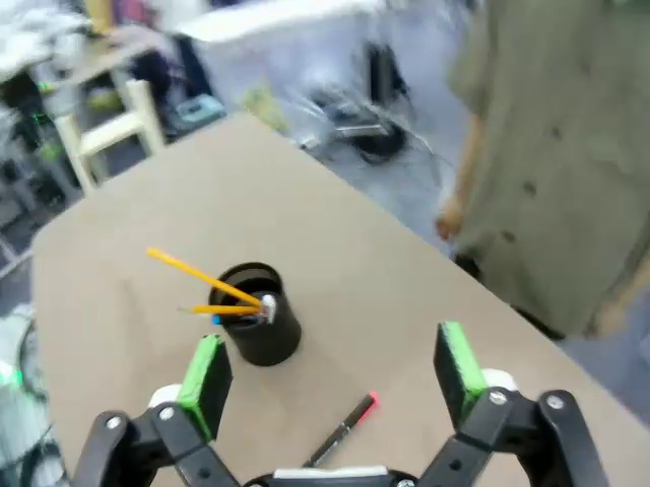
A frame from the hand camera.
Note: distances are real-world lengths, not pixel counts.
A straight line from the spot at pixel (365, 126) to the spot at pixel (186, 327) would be 1.96 metres long.
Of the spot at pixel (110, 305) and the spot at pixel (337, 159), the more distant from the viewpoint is the spot at pixel (337, 159).
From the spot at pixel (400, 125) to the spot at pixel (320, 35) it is 2.69 metres.
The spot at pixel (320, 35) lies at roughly 3.92 metres from the camera.
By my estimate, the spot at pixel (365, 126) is 2.16 metres from the camera.
